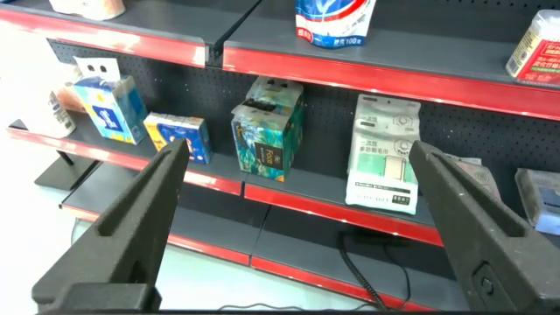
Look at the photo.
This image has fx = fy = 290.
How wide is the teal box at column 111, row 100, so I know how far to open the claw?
15.7 cm
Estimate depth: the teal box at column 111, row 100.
75.4 cm
